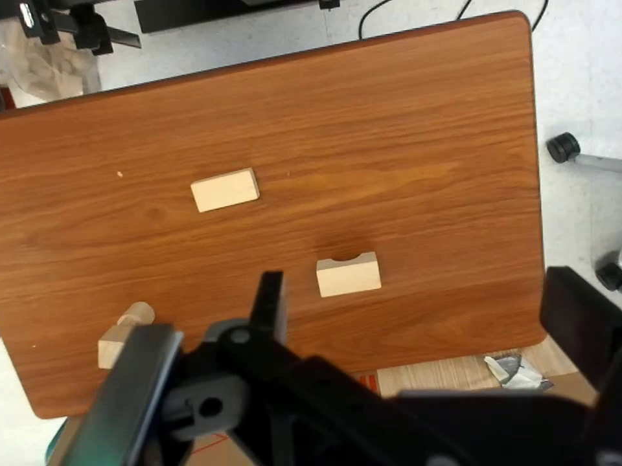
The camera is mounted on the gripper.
Input: How far off is the wooden block at pixel column 348, row 277 from whoever took this picture?
Output: roughly 47.0 cm
Input: Assess if the desk at pixel column 427, row 162 is at a larger distance from the camera than the spot at column 138, row 406.
Output: yes
Input: What's the distance to the spot at column 450, row 77 from the camera position?
Output: roughly 43.4 cm
Input: From the viewpoint of this shot, is the spot at column 247, row 389 under 7 cm away?
Output: no
Input: Between the spot at column 560, row 101 and the spot at column 249, row 149, what's closest to the camera?
Output: the spot at column 249, row 149
Input: How far away does the spot at column 184, row 54 sit from the point where this was shot?
Output: roughly 108.0 cm
Input: Where along the depth axis is the spot at column 189, row 214, counting from the camera?
Output: roughly 49.3 cm
Input: How far is the desk at pixel column 427, row 162 located from the wooden block at pixel column 348, row 277?
Output: roughly 13.7 cm
